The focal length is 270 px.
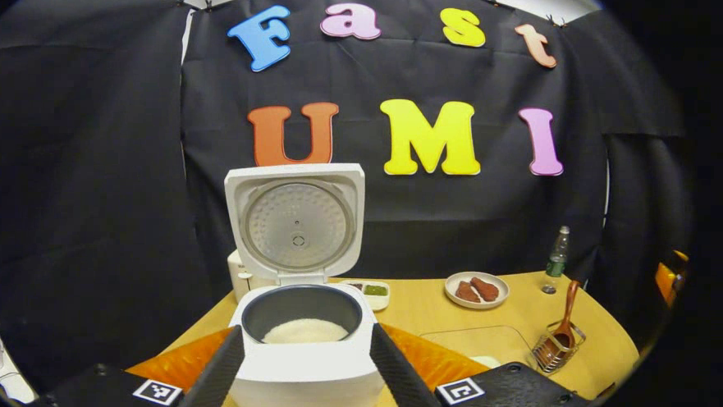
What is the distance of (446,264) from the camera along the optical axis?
2.907ft

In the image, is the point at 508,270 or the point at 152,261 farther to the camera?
the point at 508,270

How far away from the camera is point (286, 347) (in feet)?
0.799

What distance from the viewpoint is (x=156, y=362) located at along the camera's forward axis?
0.217ft

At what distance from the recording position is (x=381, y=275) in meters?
0.892

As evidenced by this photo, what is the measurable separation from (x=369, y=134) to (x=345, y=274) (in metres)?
0.549

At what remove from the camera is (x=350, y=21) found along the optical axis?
0.754 m

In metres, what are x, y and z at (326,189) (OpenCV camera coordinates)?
(-0.055, -0.026, 0.409)

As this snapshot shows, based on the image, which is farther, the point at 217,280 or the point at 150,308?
the point at 217,280

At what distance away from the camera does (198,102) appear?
29.65 inches

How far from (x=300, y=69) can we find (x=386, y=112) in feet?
1.137

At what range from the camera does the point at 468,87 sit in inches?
31.90

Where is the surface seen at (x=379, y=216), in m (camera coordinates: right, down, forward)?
(0.061, 0.048, 0.872)

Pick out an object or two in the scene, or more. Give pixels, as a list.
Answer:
- holder (557, 346)

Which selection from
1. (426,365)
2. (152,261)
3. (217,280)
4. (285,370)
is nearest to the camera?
(426,365)

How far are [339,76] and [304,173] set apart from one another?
0.610m

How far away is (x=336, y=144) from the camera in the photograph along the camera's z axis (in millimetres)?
840

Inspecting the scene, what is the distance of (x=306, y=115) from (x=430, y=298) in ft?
2.448
